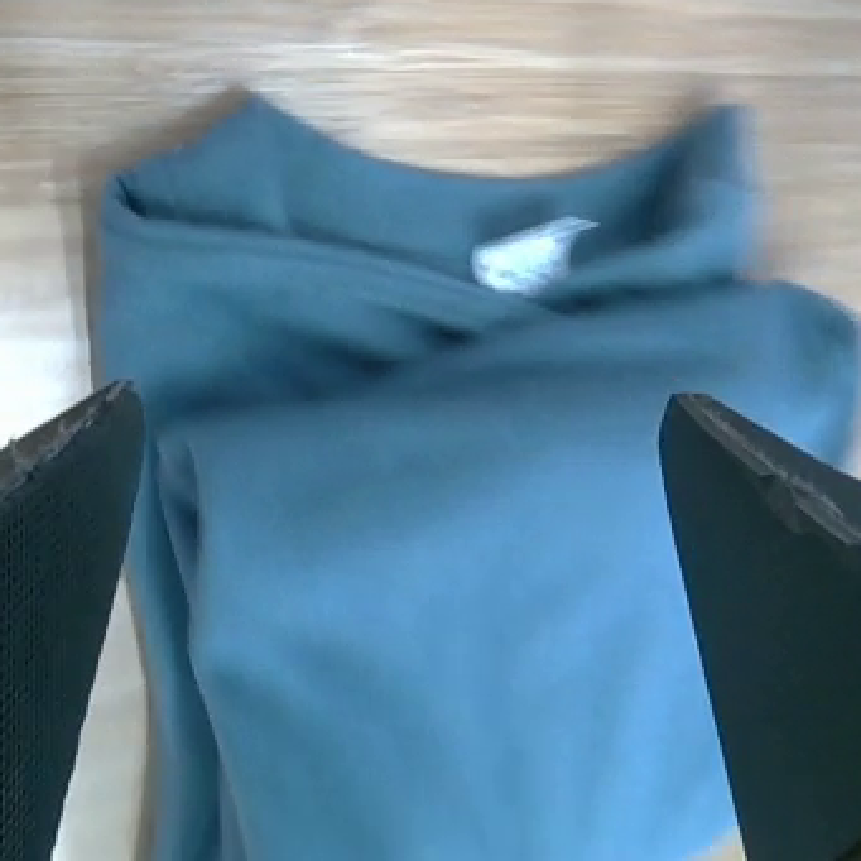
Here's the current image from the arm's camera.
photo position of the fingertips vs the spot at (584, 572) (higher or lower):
higher
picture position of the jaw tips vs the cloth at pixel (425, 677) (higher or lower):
higher
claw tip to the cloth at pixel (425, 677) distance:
0.108m
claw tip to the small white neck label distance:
0.113m
